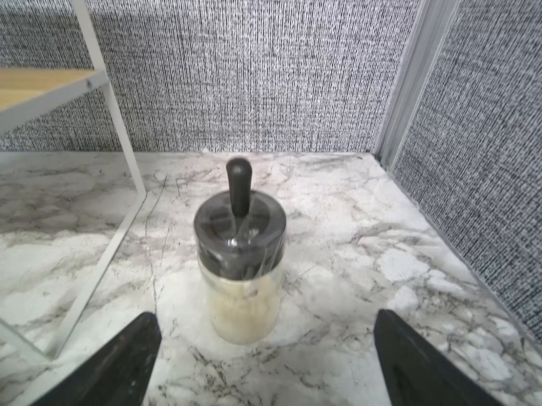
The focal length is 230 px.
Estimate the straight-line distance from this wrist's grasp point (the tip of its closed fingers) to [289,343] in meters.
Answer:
0.124

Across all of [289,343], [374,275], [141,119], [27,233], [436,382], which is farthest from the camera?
[141,119]

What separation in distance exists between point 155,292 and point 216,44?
1.245 feet

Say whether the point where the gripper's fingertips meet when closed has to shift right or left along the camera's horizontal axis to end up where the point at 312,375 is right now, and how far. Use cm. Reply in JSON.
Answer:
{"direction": "right", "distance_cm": 3.4}

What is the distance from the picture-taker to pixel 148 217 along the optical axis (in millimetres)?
311

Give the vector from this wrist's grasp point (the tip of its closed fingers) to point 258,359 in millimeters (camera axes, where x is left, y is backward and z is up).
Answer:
(9, -94, -72)

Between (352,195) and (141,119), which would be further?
(141,119)

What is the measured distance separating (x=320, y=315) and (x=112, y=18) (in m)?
0.508

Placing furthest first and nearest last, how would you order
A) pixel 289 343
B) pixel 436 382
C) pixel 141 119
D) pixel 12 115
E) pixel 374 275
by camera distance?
pixel 141 119, pixel 374 275, pixel 289 343, pixel 12 115, pixel 436 382

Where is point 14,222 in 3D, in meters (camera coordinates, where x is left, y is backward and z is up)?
(0.337, -0.292, -0.024)

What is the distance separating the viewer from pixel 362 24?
0.386m

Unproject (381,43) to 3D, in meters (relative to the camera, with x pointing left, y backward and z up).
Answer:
(-0.198, -0.403, 0.267)

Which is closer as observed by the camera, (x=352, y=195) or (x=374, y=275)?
(x=374, y=275)

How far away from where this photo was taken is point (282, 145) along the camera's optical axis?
0.496 metres

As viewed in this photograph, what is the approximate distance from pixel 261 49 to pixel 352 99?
0.198 m

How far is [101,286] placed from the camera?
0.233 metres

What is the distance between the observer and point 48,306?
0.216 metres

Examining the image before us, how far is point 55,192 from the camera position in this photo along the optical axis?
1.127 ft

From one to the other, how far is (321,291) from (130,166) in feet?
0.949

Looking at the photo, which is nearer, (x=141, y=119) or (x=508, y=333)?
(x=508, y=333)

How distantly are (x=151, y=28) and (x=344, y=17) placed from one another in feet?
1.069

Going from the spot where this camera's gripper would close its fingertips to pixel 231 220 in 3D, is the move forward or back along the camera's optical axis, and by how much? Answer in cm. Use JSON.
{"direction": "forward", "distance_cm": 4.9}

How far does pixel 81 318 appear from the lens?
0.684 ft

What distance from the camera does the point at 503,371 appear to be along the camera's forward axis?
194mm

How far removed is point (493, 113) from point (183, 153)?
49.1 centimetres

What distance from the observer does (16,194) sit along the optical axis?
33.6cm

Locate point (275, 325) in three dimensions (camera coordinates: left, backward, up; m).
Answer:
(-0.004, -0.210, -0.104)
